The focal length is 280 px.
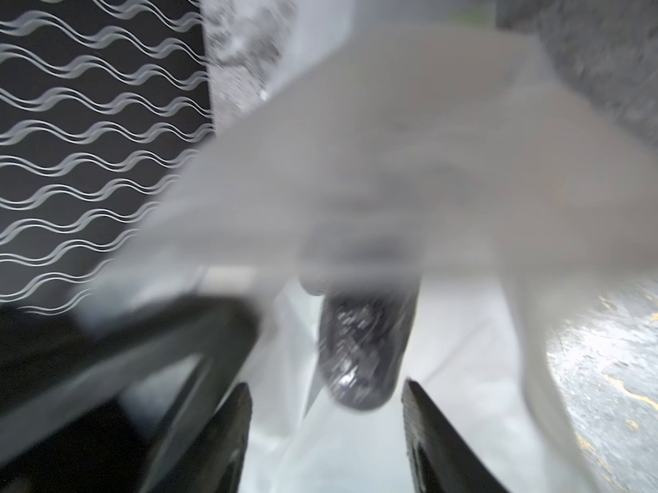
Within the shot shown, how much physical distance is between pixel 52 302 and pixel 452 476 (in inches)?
23.53

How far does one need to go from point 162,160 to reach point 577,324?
0.573m

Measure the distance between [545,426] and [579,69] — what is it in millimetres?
199

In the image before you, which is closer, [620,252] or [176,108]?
[620,252]

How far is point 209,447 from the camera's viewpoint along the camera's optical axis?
0.068 meters

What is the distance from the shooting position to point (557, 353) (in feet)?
0.553

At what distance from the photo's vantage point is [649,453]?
0.148 metres

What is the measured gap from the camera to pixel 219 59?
40.4 cm

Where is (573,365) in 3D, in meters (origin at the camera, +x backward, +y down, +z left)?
(-0.164, 0.065, -0.145)

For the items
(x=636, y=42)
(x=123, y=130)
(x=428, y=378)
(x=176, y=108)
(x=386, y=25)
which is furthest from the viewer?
(x=176, y=108)

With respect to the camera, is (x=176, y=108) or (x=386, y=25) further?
(x=176, y=108)

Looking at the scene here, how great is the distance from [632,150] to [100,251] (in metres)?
0.622

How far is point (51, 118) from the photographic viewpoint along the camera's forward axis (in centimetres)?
37.9

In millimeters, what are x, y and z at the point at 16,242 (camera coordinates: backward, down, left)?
(-391, -5, 443)

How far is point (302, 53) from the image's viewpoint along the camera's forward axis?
0.273 metres

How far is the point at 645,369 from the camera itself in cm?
14.1

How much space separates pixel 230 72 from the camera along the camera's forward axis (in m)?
0.390

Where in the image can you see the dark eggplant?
(359,353)
